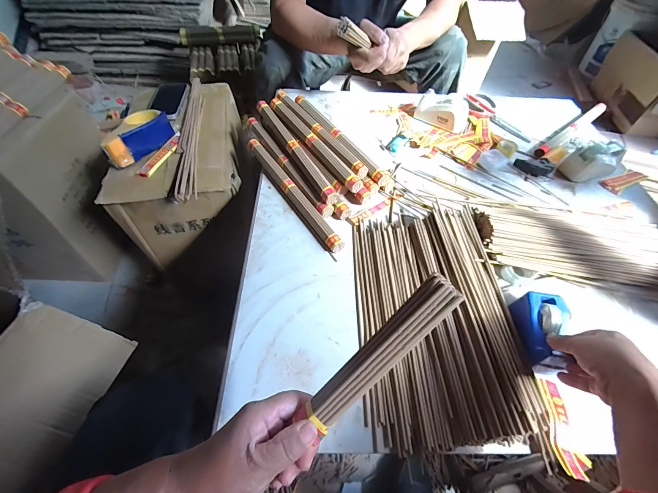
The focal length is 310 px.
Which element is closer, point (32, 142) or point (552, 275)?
point (552, 275)

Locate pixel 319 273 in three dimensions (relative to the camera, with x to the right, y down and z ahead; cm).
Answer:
(-1.5, 4.3, 48.9)

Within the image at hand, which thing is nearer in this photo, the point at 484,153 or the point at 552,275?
the point at 552,275

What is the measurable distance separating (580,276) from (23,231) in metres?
1.174

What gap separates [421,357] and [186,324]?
0.661 metres

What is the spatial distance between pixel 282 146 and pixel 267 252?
239 mm

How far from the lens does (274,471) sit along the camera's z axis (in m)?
0.221

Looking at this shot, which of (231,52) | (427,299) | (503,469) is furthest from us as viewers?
(231,52)

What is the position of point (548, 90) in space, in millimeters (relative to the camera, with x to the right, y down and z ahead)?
(1162, -830, 1633)

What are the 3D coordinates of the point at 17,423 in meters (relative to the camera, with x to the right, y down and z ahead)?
(-0.409, 0.233, 0.403)

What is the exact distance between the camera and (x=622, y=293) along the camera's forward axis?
0.487 meters

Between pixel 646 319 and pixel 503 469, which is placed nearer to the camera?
pixel 646 319

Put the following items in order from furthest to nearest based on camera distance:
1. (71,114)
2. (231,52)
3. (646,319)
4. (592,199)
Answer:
1. (231,52)
2. (71,114)
3. (592,199)
4. (646,319)

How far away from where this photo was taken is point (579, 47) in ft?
5.947

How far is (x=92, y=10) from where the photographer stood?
1.279 m

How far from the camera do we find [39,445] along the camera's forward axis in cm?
40.9

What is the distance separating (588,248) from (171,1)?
1.740m

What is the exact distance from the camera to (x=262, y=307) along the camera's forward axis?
449mm

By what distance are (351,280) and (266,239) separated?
0.522 feet

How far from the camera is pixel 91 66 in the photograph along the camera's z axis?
140.8 centimetres

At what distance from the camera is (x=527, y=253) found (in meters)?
0.491

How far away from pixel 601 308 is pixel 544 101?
0.633 metres

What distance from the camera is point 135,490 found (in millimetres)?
228
